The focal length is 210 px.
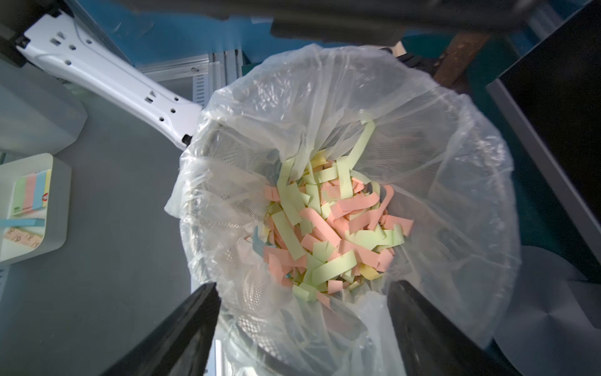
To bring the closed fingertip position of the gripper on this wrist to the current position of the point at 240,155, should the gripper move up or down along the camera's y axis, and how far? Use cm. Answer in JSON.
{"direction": "up", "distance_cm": 6.9}

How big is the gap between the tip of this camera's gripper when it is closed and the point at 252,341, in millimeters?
61

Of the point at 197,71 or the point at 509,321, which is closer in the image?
the point at 509,321

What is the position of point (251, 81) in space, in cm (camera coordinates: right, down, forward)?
(-4.2, -7.5, 18.0)

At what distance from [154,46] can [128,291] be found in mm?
537

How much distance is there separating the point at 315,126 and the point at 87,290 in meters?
0.512

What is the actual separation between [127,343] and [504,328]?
0.631 metres

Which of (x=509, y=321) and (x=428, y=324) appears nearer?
(x=428, y=324)

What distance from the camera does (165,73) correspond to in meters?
0.572

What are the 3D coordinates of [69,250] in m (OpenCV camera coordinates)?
(-0.462, 0.139, 0.418)

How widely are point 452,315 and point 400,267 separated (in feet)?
0.335

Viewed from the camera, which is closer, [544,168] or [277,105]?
[277,105]

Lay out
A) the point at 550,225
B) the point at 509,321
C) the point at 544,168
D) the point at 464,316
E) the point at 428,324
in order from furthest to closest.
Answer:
the point at 550,225 > the point at 509,321 > the point at 544,168 > the point at 464,316 > the point at 428,324

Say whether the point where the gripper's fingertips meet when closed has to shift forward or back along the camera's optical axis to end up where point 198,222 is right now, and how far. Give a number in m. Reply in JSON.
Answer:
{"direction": "forward", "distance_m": 0.055}

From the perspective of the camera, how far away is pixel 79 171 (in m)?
0.472

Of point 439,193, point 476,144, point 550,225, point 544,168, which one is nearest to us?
point 476,144

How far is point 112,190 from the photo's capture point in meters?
0.456

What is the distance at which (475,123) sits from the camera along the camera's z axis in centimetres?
16.6

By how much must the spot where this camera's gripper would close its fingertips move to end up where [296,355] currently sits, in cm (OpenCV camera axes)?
(-0.4, 5.5, 3.7)

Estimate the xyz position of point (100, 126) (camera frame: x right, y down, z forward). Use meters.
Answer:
(-0.488, -0.112, 0.509)

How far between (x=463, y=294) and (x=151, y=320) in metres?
0.474

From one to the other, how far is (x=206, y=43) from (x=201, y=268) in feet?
1.973

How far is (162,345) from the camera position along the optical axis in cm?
6.5

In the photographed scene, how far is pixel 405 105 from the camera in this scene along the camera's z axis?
7.92 inches

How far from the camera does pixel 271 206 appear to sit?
1.076 feet

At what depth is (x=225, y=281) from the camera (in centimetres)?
14.4

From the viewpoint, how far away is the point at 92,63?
25.6 centimetres
